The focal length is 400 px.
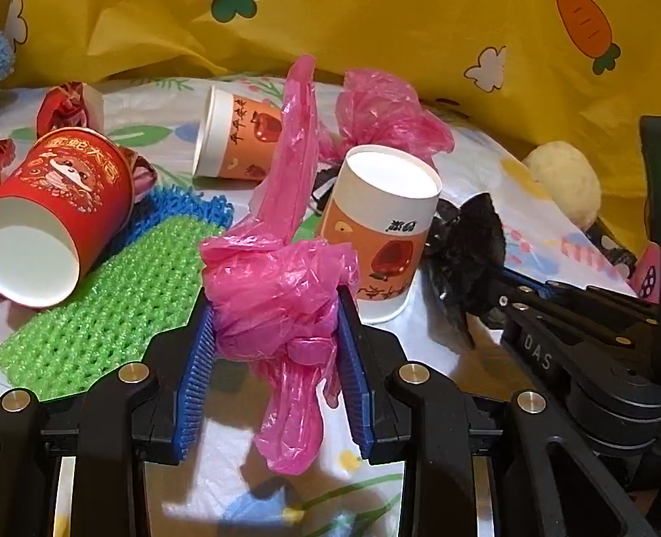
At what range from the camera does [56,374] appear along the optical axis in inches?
4.68

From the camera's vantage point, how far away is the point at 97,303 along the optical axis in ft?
0.469

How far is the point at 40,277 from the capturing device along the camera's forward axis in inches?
5.16

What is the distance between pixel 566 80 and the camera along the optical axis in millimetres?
506

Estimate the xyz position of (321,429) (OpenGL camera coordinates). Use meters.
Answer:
(-0.001, -0.049, -0.115)

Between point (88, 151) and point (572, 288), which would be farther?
point (572, 288)

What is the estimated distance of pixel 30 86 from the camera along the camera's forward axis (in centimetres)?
29.8

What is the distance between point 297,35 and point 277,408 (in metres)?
0.403

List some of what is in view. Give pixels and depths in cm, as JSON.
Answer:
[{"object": "knotted pink plastic bag", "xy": [280, 282], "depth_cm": 10.4}, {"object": "black bag", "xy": [467, 256], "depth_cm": 21.3}, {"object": "red paper cup", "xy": [50, 223], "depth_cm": 12.3}]

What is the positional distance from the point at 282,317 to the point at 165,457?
5.1 cm

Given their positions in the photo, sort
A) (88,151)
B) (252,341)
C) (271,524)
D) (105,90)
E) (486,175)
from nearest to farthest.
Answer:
(252,341) < (271,524) < (88,151) < (105,90) < (486,175)

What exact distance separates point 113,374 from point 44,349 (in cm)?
8.1

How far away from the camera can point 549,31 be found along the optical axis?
44.8cm

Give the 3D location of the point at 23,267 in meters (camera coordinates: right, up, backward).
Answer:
(-0.123, -0.005, -0.127)

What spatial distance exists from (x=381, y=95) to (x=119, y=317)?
253 mm

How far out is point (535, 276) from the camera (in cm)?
30.5

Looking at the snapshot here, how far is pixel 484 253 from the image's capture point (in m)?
0.205

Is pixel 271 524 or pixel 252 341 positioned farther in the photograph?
pixel 271 524
